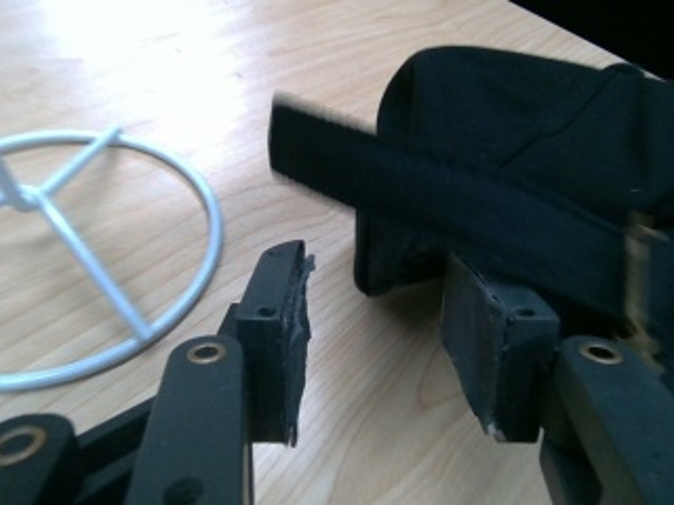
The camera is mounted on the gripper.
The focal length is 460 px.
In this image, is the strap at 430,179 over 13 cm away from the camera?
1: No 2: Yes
1
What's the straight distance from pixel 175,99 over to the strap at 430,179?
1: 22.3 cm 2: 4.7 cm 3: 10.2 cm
1
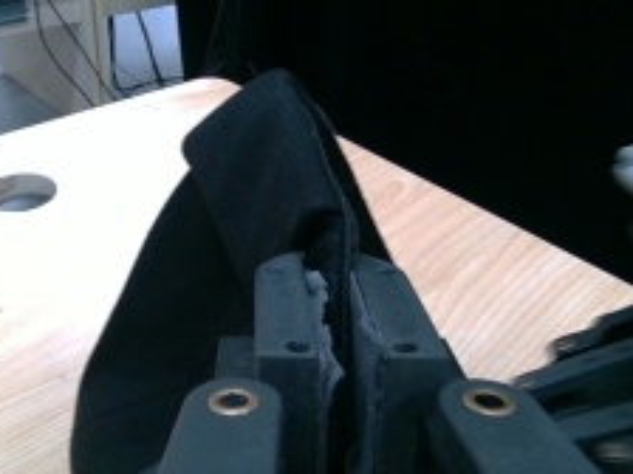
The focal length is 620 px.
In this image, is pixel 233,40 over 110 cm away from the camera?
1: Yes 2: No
1
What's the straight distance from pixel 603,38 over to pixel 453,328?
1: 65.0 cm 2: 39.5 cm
1
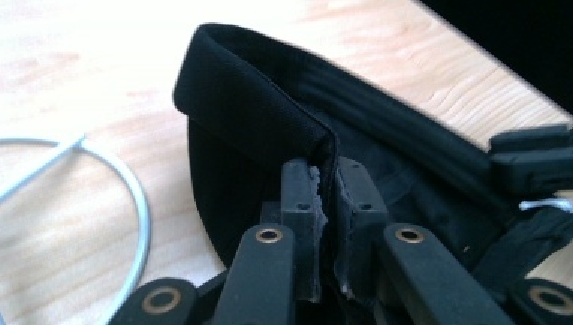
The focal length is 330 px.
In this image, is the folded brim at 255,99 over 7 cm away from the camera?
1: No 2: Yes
2
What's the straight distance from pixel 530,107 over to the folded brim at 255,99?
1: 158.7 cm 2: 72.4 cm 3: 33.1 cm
3
